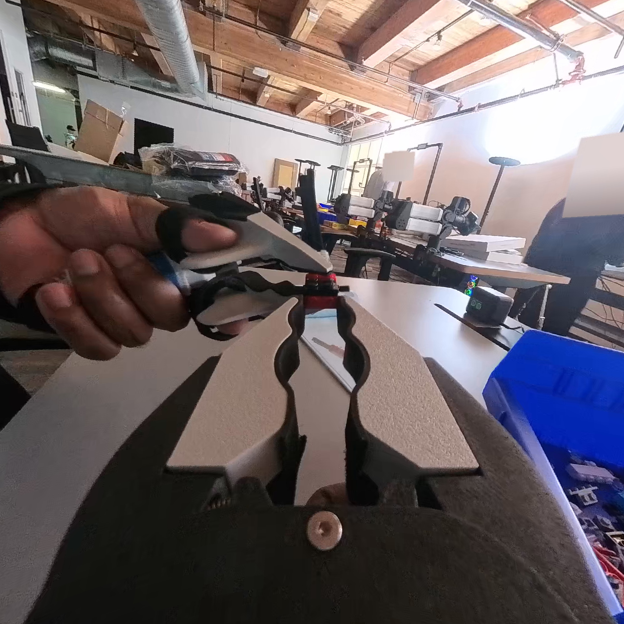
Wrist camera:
Taking depth into account, what's the distance between the worktop seen at (87, 413) and the flat white sheet seen at (331, 360)? (Unit: centimeters)
Answer:
23.1
what depth is the worktop seen at (87, 413) at
(Unit: centimeters)
Answer:
22.8
How far into the scene is the flat white sheet seen at (331, 360), counting from the camera? (Unit: centimeters)
Answer:
35.2
Tell me the distance from the viewpoint to the small red-and-black lego assembly seen at (319, 299). (Unit: centimeters)
Answer:
14.1
Give me the depth of the surface at (344, 381). (Unit: centimeters)
Answer:
31.3
How far away from the viewer does the surface at (95, 260) sit? (Unit: centimeters)
Answer:
16.6
Quick one: the surface at (512, 420) or the surface at (527, 102), which is farther out from the camera?
Answer:
surface at (527, 102)
